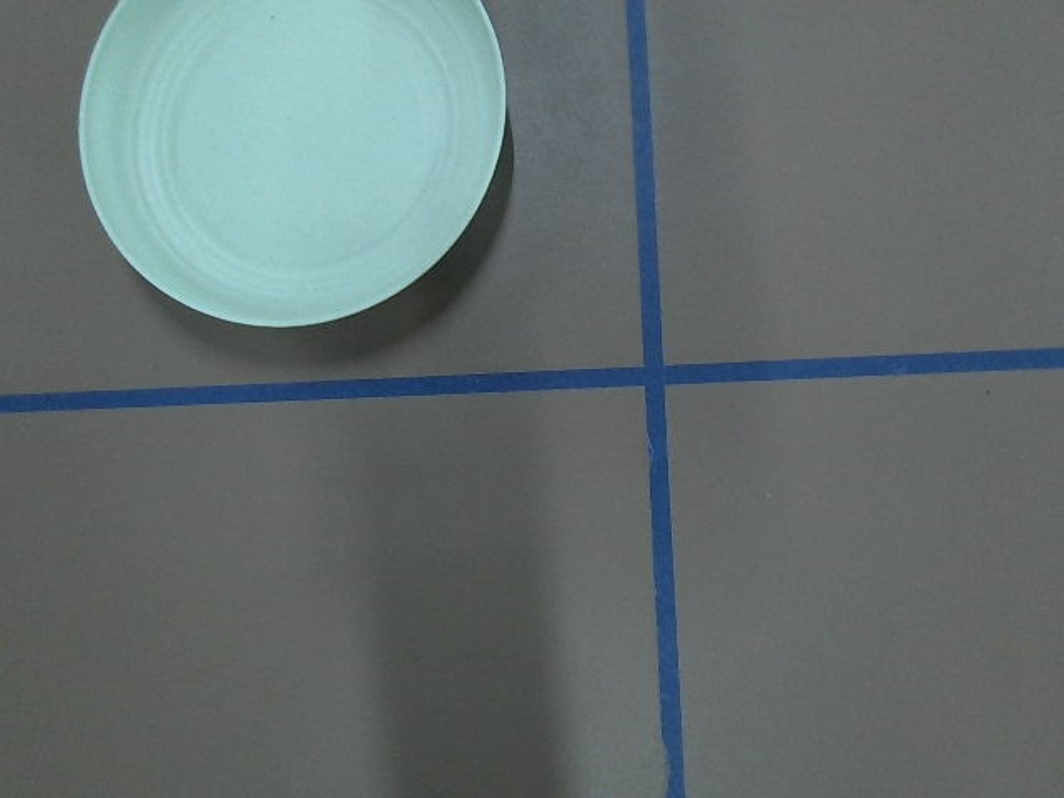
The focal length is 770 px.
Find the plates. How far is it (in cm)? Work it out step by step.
Position in the image: (295, 152)
Edge pixels: (82, 163), (497, 163)
Size in pixels = 497 − 82 = 415 px
Real size ≈ 22.4 cm
Distance = focal length × real size ÷ size in pixels = 770 × 22.4 ÷ 415 = 41.6 cm
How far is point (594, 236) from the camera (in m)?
0.409
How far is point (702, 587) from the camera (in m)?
0.389
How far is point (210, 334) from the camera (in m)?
0.424
